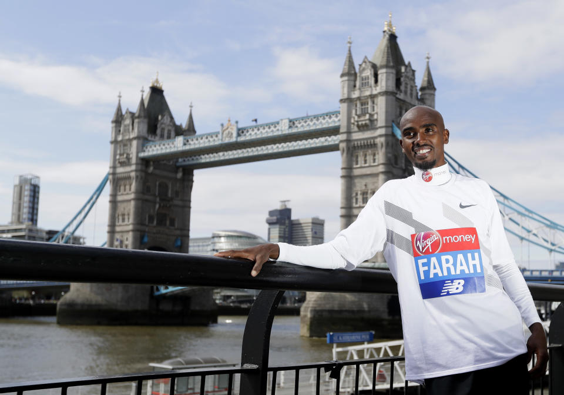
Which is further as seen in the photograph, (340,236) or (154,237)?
(154,237)

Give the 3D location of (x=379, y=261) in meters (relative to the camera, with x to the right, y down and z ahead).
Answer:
(4.22, 2.77, 28.03)

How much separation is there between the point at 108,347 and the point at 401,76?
17.7 meters

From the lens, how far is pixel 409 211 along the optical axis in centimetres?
143

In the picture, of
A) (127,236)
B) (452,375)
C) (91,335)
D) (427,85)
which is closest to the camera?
(452,375)

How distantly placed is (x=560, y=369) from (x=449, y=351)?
1.04m

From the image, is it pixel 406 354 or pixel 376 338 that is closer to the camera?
pixel 406 354

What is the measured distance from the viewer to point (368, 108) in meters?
29.2

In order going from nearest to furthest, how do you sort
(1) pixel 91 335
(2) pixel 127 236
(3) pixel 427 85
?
(1) pixel 91 335, (3) pixel 427 85, (2) pixel 127 236

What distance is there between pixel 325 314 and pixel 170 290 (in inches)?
399

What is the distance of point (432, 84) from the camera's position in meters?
31.3

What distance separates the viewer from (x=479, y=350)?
1.28 metres

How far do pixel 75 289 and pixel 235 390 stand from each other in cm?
2346

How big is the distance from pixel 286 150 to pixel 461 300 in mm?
30179

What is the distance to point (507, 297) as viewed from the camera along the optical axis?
4.47ft

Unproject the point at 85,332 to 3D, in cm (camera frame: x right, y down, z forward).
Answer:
(-835, 573, 2745)

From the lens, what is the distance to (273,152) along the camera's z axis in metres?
31.9

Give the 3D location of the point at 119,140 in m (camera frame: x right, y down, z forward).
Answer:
(-9.82, -3.43, 39.03)

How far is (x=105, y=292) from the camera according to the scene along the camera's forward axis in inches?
1316

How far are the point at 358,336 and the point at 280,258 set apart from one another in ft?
37.9

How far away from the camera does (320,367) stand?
1.51m

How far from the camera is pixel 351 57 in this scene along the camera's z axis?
3047 centimetres
